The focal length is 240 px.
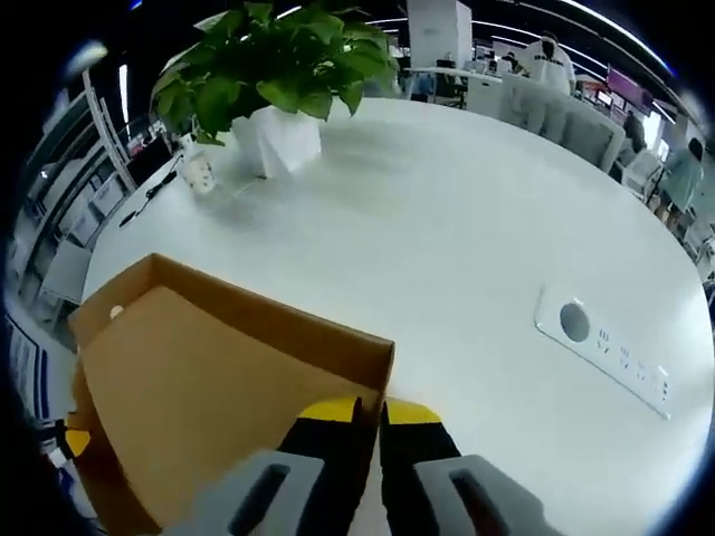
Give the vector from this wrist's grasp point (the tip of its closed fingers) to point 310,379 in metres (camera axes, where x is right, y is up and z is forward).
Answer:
(-0.051, -0.006, 0.019)

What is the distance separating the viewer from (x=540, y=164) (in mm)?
322

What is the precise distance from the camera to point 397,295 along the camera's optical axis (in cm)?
19.9

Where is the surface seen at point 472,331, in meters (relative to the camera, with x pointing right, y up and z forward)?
(0.082, -0.034, 0.174)

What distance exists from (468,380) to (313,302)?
143 millimetres

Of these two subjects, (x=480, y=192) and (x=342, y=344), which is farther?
(x=480, y=192)

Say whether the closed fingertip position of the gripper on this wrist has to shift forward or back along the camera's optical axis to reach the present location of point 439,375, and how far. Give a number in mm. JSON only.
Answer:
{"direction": "forward", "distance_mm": 31}

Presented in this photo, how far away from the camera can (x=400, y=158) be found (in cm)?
33.5

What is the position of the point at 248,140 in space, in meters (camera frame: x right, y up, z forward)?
(-0.187, 0.230, 0.277)

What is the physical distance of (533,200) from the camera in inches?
10.20

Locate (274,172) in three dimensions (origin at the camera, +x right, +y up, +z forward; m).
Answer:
(-0.159, 0.194, 0.338)

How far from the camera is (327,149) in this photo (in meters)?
0.385

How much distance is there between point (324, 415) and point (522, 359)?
0.514 ft

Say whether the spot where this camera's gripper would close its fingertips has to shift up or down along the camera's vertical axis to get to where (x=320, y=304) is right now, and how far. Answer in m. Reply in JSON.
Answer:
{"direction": "up", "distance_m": 0.041}

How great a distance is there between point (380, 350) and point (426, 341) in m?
0.065

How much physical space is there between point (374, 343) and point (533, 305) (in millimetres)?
159

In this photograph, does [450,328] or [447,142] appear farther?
[447,142]

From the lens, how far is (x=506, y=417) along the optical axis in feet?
0.434

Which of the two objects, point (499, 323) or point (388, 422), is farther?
point (499, 323)

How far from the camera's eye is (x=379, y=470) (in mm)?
124

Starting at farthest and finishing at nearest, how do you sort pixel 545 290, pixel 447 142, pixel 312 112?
pixel 447 142, pixel 312 112, pixel 545 290

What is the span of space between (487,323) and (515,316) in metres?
0.029

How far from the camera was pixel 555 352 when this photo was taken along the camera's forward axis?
151 millimetres

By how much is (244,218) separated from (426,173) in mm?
268

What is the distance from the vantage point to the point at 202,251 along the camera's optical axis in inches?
10.48

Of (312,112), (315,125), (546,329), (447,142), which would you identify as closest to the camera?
(546,329)

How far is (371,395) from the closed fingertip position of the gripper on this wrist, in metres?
0.019
